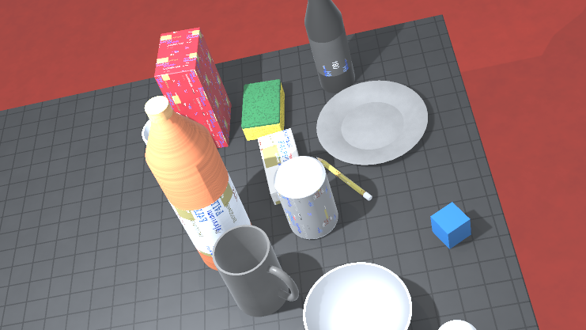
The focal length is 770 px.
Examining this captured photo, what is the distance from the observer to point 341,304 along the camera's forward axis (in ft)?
3.431

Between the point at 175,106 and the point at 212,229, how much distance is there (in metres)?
0.251

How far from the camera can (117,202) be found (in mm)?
1260

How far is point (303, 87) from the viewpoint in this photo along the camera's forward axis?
133.2 centimetres

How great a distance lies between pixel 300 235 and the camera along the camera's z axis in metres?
1.127

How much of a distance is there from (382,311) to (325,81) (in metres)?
0.431

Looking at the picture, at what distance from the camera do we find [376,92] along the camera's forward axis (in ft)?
4.174

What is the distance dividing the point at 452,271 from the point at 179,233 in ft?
1.375

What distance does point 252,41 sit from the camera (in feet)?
9.359

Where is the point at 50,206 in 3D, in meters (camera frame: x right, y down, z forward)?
(-0.404, 0.070, 1.286)

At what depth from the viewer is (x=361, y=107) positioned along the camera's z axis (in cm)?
126.8

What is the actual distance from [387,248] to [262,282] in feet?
0.643

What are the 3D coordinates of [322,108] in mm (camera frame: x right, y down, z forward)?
(49, -94, 1291)

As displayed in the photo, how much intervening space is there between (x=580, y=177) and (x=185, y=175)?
154.6 centimetres

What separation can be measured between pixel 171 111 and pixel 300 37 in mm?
1933

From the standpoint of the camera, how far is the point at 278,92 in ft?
4.213

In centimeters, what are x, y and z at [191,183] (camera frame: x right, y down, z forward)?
(-12.7, 2.3, 97.0)

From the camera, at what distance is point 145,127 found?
3.926 ft
